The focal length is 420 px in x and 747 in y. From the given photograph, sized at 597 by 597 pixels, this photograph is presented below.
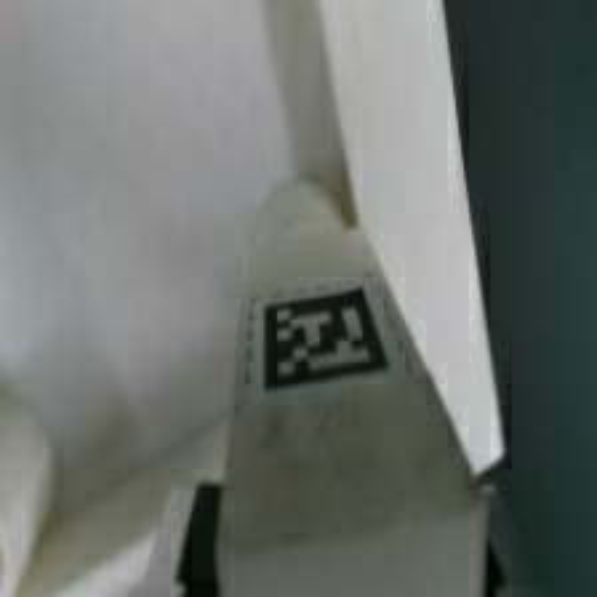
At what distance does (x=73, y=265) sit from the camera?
14.0 centimetres

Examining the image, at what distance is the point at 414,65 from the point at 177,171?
75 millimetres

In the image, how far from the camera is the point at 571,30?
0.425 ft

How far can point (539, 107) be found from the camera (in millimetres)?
134

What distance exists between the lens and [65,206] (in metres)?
0.136

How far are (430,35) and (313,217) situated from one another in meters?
0.040

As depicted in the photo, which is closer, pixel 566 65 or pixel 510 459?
pixel 566 65

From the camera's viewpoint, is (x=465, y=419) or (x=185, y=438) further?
(x=185, y=438)

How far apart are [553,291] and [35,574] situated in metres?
0.187

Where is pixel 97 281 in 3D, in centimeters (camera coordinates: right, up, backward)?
(-6.9, 0.2, -14.2)

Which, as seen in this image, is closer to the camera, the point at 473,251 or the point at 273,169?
the point at 473,251

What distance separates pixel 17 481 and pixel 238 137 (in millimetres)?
95

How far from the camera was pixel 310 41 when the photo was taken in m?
0.128

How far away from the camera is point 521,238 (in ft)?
0.468

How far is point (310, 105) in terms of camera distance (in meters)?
0.131

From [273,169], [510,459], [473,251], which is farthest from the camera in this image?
[510,459]

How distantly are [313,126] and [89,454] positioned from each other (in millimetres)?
105

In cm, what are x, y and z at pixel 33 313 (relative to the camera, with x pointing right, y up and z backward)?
(-9.1, -0.4, -14.3)

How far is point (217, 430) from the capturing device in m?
0.149

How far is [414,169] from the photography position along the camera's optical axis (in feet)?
0.360

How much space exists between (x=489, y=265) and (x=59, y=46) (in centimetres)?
14.2

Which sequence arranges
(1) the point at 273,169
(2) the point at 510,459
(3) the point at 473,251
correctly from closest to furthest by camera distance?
(3) the point at 473,251, (1) the point at 273,169, (2) the point at 510,459

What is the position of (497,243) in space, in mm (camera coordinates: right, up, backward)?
(66, 9, -143)
